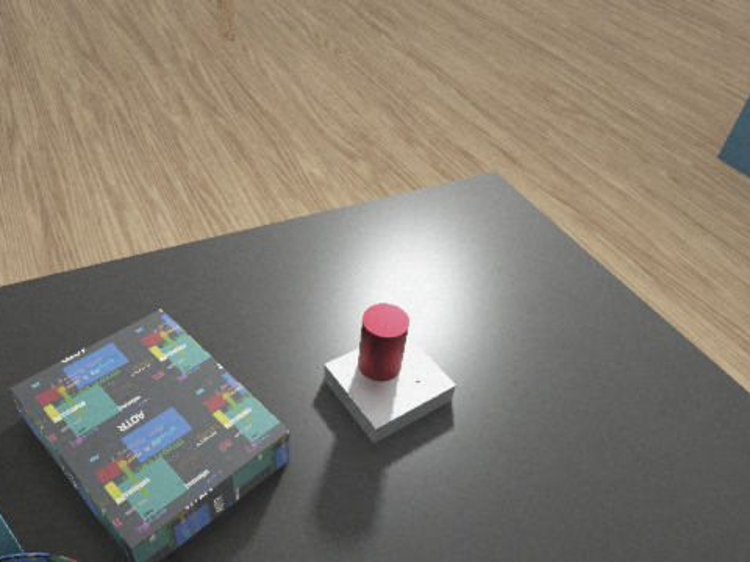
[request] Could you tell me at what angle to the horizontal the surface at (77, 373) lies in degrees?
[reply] 0
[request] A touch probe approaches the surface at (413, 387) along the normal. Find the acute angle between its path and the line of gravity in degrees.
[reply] 1
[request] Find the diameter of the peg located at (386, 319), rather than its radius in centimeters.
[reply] 5
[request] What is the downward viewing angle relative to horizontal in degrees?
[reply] 42
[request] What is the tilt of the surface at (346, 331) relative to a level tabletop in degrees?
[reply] 0
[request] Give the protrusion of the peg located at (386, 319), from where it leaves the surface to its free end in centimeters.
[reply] 7
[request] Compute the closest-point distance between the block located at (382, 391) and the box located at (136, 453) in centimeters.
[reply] 8
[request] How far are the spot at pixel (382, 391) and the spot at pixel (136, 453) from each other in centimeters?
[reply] 23
